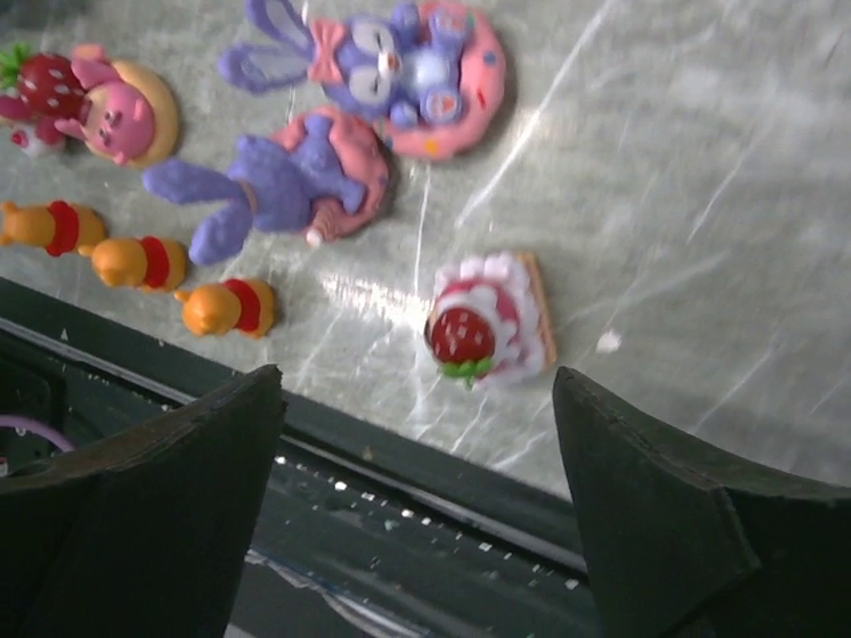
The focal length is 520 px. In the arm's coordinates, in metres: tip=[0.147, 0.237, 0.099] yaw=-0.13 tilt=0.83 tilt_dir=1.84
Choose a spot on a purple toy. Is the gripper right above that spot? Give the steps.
Purple toy: at (370, 63)
Going straight down, the gripper lands at: (443, 367)
Error right in the image ~ -0.039 m
Error up in the image ~ 0.106 m
Image right, in the arm's axes = (cos(yaw), sin(yaw)) = (cos(-0.13), sin(-0.13)) = (0.992, -0.130)
Image up, in the arm's axes = (-sin(yaw), cos(yaw)) = (0.130, 0.992)
Move = error right * image right + error up * image up = -0.039 * (0.992, -0.130) + 0.106 * (0.130, 0.992) = (-0.025, 0.110) m
New position = tip + move = (0.147, 0.237) + (-0.025, 0.110) = (0.122, 0.347) m
Length of the move = sqrt((-0.025)**2 + 0.110**2) = 0.113 m
Lined up (within 0.02 m)? 0.113 >= 0.02, so no
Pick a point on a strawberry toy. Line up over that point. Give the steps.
Strawberry toy: at (48, 87)
Going straight down, the gripper lands at: (443, 367)
Error right in the image ~ -0.210 m
Error up in the image ~ 0.116 m
Image right, in the arm's axes = (cos(yaw), sin(yaw)) = (cos(-0.13), sin(-0.13)) = (0.992, -0.130)
Image up, in the arm's axes = (-sin(yaw), cos(yaw)) = (0.130, 0.992)
Move = error right * image right + error up * image up = -0.210 * (0.992, -0.130) + 0.116 * (0.130, 0.992) = (-0.193, 0.142) m
New position = tip + move = (0.147, 0.237) + (-0.193, 0.142) = (-0.046, 0.379) m
Length of the move = sqrt((-0.193)**2 + 0.142**2) = 0.240 m
Lined up to begin with (within 0.02 m)? 0.240 >= 0.02, so no
